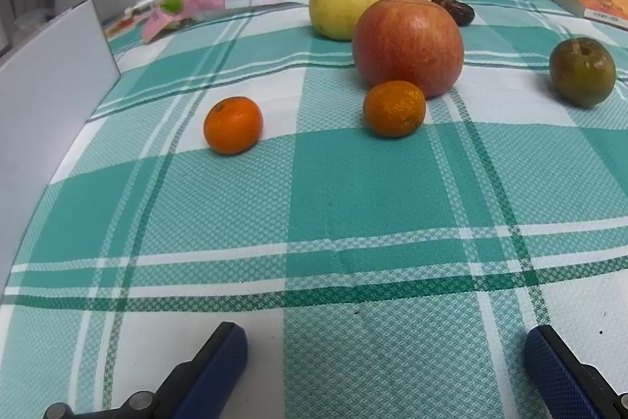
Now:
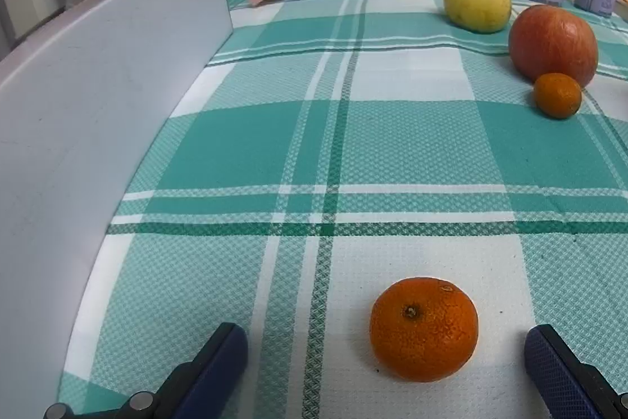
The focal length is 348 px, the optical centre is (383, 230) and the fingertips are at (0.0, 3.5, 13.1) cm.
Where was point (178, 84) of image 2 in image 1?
[56, 148]
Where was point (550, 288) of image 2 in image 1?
[308, 377]
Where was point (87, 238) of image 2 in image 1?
out of view
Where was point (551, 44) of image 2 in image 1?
[386, 47]
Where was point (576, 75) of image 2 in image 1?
[423, 77]
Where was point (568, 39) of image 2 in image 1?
[406, 36]
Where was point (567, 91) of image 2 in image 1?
[396, 104]
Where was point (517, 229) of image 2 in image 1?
[283, 302]
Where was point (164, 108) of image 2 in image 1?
[44, 176]
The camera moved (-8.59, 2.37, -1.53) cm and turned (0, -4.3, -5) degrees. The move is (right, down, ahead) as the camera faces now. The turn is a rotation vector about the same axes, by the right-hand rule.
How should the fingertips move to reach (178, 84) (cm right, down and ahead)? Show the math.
In image 1: (56, 148)
Lens distortion: too large to triangulate
Depth ≈ 21.0 cm
Right of the camera ≈ -15.3 cm
Down from the camera ≈ -10.9 cm
From the fingertips = (right, down, depth) - fingertips = (-15.3, -10.9, 21.0) - (0.0, 3.5, 13.1) = (-15.3, -14.4, 7.9) cm
Between the fingers? no
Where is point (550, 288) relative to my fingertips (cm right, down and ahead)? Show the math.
In image 1: (308, 377)
Lens distortion: too large to triangulate
Depth ≈ 12.3 cm
Right of the camera ≈ 6.5 cm
Down from the camera ≈ 2.3 cm
From the fingertips = (right, down, depth) - fingertips = (6.5, 2.3, 12.3) - (0.0, 3.5, 13.1) = (6.5, -1.2, -0.8) cm
Between the fingers? no
